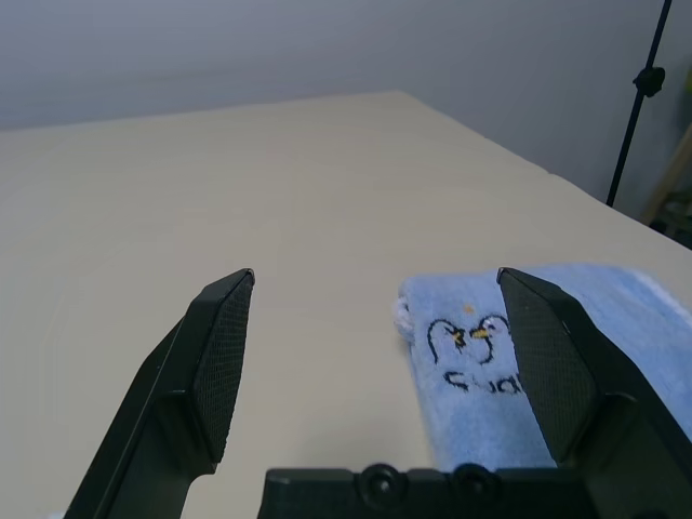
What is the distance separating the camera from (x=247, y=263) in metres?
0.344

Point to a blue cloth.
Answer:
(473, 416)

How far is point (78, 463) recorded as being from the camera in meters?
0.204
